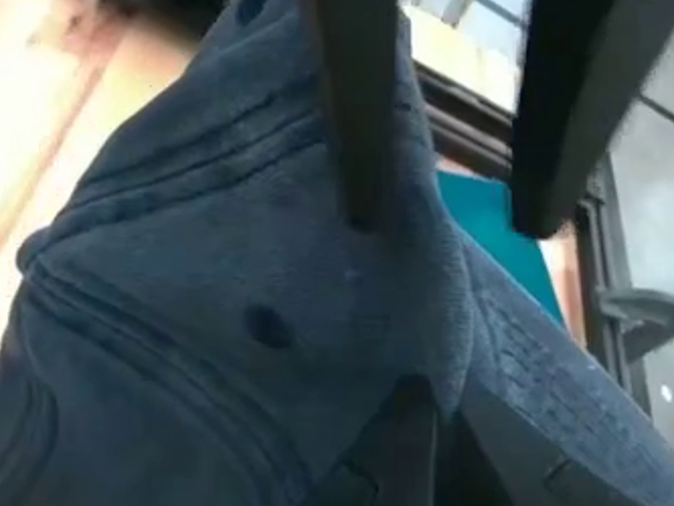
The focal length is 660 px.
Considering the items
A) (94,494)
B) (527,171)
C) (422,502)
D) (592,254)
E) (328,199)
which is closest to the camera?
(422,502)

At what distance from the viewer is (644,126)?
2.647m

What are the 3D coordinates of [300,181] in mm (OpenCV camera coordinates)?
(-6, -12, 116)

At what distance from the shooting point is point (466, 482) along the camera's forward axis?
0.080m

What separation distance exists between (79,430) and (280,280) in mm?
58

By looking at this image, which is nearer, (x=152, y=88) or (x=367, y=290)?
(x=367, y=290)

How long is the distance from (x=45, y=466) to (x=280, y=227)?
0.076 meters

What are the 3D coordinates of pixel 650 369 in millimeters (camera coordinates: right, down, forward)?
(919, 340, 1840)

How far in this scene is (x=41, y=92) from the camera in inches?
15.50

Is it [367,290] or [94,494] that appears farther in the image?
[94,494]

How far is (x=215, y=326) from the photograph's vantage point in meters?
0.122

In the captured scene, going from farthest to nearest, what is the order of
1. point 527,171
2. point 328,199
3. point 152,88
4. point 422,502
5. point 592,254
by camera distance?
point 592,254 > point 152,88 > point 328,199 > point 527,171 > point 422,502

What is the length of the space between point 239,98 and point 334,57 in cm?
4.4

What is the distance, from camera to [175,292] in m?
0.124

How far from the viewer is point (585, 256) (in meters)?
0.539

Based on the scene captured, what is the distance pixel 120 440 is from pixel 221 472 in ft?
0.079

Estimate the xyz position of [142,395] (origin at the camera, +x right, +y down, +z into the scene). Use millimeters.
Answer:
(-38, 28, 129)

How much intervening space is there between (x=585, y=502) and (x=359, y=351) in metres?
0.053

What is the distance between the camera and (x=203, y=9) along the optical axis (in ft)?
1.559

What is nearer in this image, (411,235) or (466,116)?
(411,235)

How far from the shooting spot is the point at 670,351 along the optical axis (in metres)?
1.934

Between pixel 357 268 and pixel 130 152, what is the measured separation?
5.3 cm

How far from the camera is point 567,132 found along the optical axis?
8.5 cm
